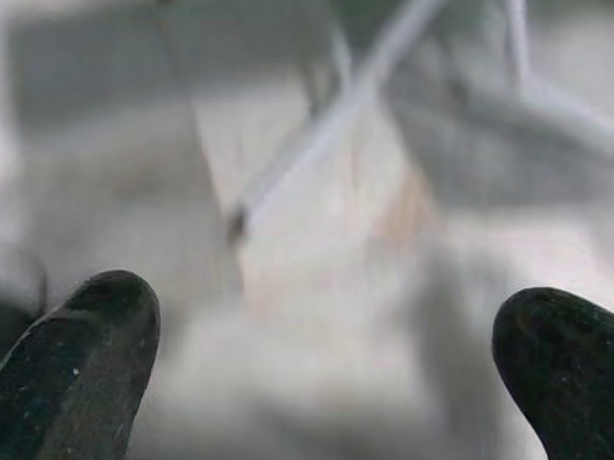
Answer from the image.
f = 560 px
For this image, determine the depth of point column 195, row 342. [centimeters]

Close to 69.9 cm.

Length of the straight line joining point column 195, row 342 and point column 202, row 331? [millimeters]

Around 16 mm.

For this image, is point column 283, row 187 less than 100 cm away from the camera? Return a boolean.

true

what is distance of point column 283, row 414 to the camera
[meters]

Its depth is about 0.661 m.

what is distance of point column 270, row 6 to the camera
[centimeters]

Around 93.1 cm.

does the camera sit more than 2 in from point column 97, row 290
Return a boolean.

true

